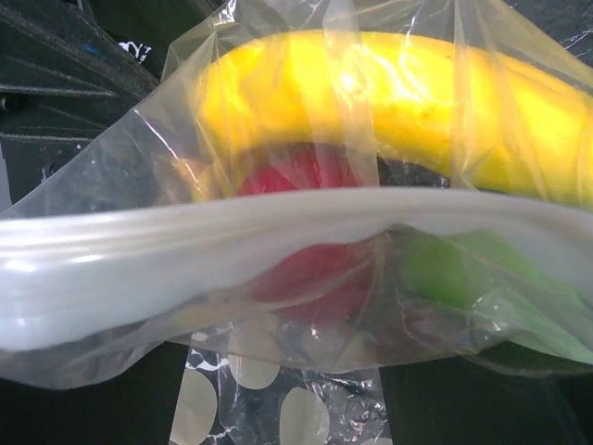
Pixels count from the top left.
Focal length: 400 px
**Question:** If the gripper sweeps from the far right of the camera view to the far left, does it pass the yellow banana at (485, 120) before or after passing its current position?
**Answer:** before

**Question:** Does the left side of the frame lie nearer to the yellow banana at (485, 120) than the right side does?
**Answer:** no

